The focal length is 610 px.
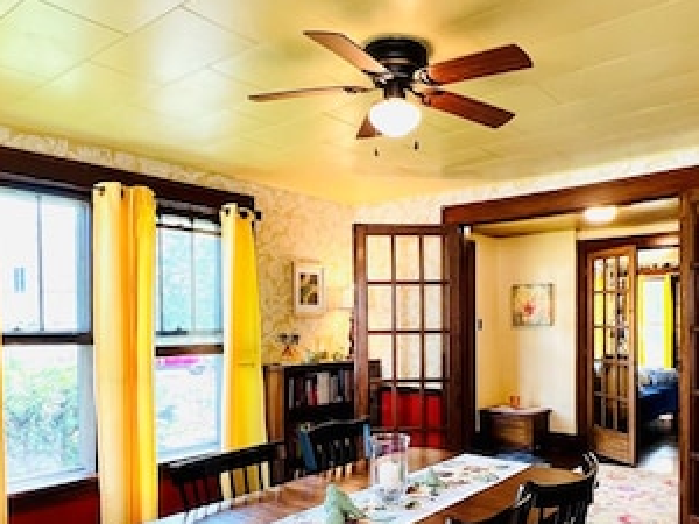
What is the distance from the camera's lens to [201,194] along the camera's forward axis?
4169 millimetres

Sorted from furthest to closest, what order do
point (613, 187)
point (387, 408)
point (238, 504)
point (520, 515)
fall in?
point (387, 408)
point (613, 187)
point (238, 504)
point (520, 515)

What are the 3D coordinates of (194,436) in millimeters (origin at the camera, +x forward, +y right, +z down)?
(4104, -1017, 1200)

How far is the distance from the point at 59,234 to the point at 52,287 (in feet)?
1.01

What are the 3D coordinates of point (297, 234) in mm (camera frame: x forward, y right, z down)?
(4848, -374, -180)

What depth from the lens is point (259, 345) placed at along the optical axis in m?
4.29

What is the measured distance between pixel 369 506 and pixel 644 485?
11.8ft

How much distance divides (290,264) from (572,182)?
7.04 feet

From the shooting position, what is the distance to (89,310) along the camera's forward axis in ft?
11.9

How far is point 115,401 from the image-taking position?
137 inches

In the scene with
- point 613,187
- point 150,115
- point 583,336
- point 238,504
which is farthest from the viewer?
point 583,336

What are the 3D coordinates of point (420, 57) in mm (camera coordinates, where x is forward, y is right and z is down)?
(2309, 276, -729)

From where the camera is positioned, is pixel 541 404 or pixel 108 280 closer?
pixel 108 280

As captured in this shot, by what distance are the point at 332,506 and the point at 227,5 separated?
1.65 meters

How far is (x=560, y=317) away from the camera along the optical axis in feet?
21.1

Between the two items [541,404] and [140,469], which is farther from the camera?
[541,404]

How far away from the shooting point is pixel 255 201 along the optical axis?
14.9 feet

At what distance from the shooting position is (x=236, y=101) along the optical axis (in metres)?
2.96

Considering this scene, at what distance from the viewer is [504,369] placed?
22.2 feet

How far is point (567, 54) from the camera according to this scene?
7.77 ft

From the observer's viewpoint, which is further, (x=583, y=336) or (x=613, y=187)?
(x=583, y=336)

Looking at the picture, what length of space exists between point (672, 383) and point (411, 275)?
412cm

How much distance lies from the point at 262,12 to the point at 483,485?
1915 mm
